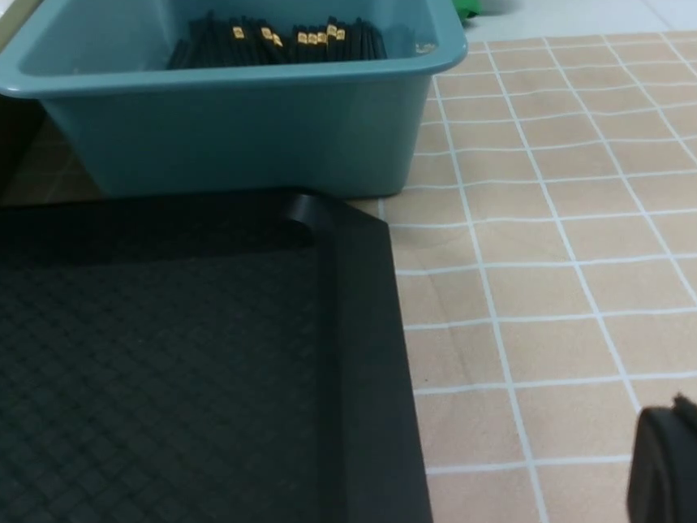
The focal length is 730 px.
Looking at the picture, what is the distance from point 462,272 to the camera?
14.46 inches

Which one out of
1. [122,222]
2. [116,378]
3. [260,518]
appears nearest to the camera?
[260,518]

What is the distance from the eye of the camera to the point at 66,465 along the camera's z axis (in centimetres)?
28.6

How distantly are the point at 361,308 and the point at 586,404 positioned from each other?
3.96 inches

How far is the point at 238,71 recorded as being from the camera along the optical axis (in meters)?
0.354

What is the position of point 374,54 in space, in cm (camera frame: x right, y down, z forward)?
(2.0, -15.8, 56.3)

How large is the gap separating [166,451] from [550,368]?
0.521 ft

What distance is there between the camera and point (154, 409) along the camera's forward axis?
305 mm

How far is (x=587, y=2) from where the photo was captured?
65.5cm

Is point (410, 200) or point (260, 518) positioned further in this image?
point (410, 200)

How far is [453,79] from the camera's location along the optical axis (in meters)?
0.543

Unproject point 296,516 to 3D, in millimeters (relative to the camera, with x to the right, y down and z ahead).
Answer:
(-18, 89, 261)

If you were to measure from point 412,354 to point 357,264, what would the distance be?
1.84 inches

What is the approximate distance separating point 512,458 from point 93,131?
25.3cm

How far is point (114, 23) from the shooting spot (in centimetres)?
50.7

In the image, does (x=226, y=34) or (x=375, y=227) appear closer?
(x=375, y=227)

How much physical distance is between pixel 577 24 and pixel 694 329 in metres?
0.378

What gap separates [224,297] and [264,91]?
100mm

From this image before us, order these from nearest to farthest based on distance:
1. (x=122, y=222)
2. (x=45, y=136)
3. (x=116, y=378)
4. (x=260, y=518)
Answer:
(x=260, y=518) < (x=116, y=378) < (x=122, y=222) < (x=45, y=136)

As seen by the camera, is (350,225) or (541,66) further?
(541,66)

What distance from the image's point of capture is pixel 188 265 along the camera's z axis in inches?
14.98

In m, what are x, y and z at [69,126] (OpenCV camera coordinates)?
(-0.134, -0.065, 0.375)

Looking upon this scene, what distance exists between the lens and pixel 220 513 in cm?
26.4
